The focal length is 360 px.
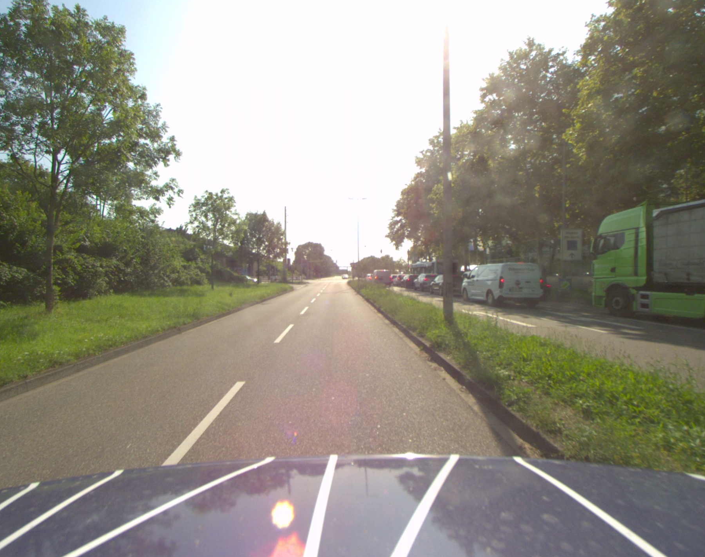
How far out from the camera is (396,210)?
5621 centimetres

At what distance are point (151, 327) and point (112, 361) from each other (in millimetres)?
3368

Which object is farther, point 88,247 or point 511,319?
point 88,247

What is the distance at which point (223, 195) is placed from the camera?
83.1ft

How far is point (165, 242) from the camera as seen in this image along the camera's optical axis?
23.2m

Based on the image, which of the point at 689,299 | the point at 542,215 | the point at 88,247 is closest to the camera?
the point at 689,299

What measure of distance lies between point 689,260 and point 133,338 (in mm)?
14663

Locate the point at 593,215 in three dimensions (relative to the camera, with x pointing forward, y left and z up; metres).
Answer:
(22.83, -14.70, 3.89)

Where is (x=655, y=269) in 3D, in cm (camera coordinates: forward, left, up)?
(1144, -918, 28)

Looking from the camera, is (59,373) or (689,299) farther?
(689,299)

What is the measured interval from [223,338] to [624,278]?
13232mm

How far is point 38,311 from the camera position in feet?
37.4

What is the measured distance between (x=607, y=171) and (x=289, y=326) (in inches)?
547

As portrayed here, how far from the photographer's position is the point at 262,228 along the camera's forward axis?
126 feet

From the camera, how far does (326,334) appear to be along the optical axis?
32.5 ft

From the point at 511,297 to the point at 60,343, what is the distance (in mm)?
14952

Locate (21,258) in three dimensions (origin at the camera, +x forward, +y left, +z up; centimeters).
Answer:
(1278, 1249, 77)

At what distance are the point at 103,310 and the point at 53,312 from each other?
1793 mm

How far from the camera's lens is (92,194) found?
1070cm

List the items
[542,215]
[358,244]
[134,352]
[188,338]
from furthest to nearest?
[358,244], [542,215], [188,338], [134,352]

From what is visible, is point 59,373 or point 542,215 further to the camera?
point 542,215

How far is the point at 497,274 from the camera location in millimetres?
15773

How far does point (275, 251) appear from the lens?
39270 mm
